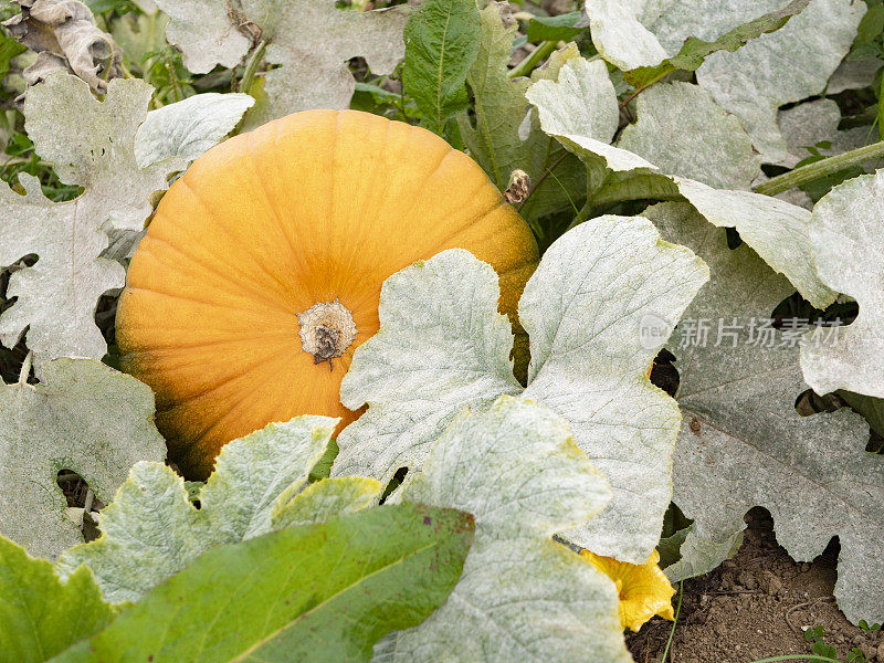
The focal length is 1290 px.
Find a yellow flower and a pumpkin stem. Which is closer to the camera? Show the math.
Yellow flower: pixel (637, 588), depth: about 86.5 cm
Pumpkin stem: pixel (326, 330), depth: about 96.9 cm
Compare the depths: 86.5 < 96.9
Closer to the camera: yellow flower
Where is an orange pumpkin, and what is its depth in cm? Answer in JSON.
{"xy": [293, 266], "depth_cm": 97.3}
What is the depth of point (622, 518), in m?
0.830
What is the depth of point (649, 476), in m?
0.841
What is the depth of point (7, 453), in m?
0.942
